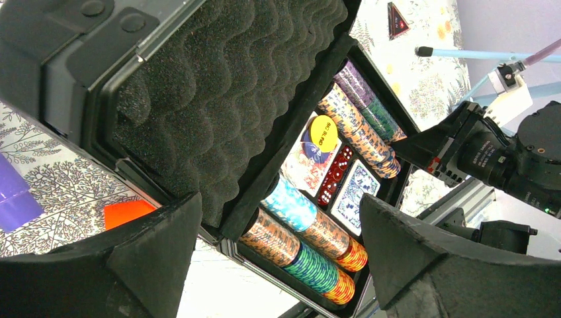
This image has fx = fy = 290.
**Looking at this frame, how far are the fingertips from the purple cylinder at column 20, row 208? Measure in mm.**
about 191 millimetres

